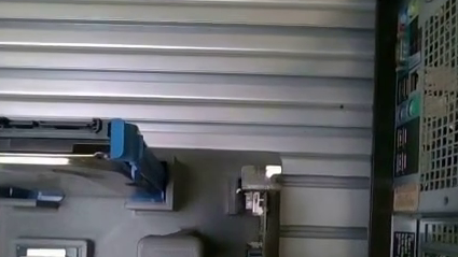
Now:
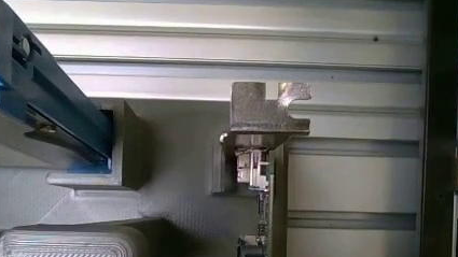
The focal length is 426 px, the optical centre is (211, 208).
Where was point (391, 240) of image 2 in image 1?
[350, 246]
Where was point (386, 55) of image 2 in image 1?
[348, 117]
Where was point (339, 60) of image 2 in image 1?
[315, 122]
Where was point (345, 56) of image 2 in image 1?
[319, 119]
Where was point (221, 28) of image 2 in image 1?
[234, 100]
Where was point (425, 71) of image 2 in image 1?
[372, 131]
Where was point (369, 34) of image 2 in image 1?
[336, 103]
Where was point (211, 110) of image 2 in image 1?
[226, 157]
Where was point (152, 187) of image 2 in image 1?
[186, 209]
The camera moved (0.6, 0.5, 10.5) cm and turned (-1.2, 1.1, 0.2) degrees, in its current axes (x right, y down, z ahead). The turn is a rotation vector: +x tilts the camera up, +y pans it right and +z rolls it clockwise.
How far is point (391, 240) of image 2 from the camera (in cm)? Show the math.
Same point in image 1: (350, 246)
Lens distortion: small
With the camera's turn undone = (350, 246) rotated by (1.2, -1.1, -0.2) degrees = (341, 236)
Disparity in x = 341 - 391 = -50 px
Pixels from centre = 341 - 211 = 130 px
Depth = (focal length * move right - pixels from centre * move ahead) / disparity = (426 * 0.6 - 130 * 10.5) / (-50) = (255.6 - 1365) / (-50) = -1109.4 / (-50) = 22.2 cm
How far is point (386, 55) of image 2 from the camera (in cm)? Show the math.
Same point in image 1: (348, 117)
Lens distortion: small
With the camera's turn undone = (348, 117) rotated by (1.2, -1.1, -0.2) degrees = (339, 108)
Disparity in y = 108 - 55 = 53 px
Pixels from centre = 108 - 208 = -100 px
Depth = (focal length * move down - pixels from centre * move ahead) / disparity = (426 * 0.5 - (-100) * 10.5) / 53 = (213 - (-1050)) / 53 = 1263 / 53 = 23.8 cm
